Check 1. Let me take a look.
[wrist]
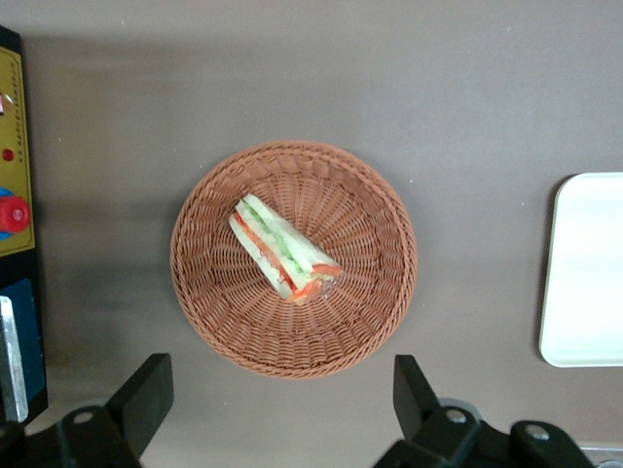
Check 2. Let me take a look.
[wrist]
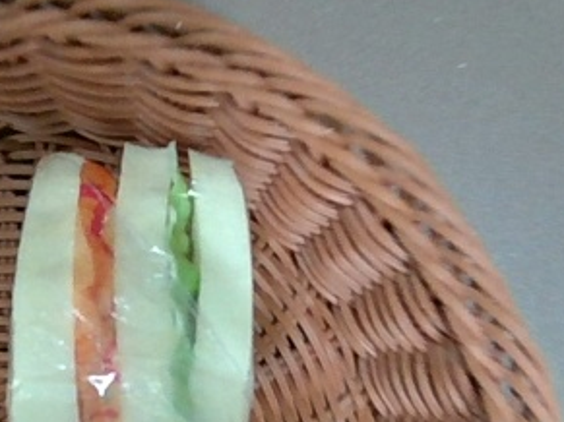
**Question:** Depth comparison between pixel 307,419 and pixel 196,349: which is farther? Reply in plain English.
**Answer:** Of the two, pixel 307,419 and pixel 196,349, the farther is pixel 307,419.

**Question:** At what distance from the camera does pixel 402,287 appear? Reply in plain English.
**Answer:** The distance from the camera to pixel 402,287 comes out to 190 mm.

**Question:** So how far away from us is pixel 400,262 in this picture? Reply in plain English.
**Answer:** The range from the camera to pixel 400,262 is 186 mm.

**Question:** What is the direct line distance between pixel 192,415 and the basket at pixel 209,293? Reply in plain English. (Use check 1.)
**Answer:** The 3D distance between pixel 192,415 and the basket at pixel 209,293 comes to 208 mm.

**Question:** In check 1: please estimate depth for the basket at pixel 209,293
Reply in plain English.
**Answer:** The basket at pixel 209,293 has a depth from the camera of 492 mm.

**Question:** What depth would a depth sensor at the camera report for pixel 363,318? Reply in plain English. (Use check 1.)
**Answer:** Pixel 363,318 sits 492 mm from the camera.

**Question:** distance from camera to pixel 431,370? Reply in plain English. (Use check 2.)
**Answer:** Along the camera's viewing axis, pixel 431,370 is 196 mm out.

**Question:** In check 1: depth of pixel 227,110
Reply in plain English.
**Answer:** The distance from the camera to pixel 227,110 is 467 mm.

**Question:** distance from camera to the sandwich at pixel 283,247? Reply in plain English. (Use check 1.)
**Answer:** Measured from the camera, the sandwich at pixel 283,247 is 401 mm away.

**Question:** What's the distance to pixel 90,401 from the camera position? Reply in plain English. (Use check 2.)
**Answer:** Pixel 90,401 is at a depth of 124 mm.

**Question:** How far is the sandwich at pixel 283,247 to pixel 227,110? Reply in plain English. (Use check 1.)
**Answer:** Measured in 3D, the distance from the sandwich at pixel 283,247 to pixel 227,110 is 196 mm.

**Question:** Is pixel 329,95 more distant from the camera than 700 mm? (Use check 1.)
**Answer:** no

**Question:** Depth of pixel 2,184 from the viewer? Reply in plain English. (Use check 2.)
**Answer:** In camera coordinates, pixel 2,184 has a depth of 210 mm.

